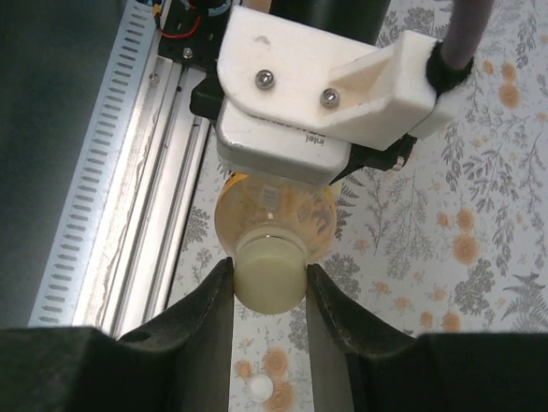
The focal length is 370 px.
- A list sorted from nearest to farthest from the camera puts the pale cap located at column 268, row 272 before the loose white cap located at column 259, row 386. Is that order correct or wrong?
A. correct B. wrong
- A
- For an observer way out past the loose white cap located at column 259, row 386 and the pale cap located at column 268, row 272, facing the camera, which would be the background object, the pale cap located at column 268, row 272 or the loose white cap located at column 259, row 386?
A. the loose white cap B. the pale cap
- B
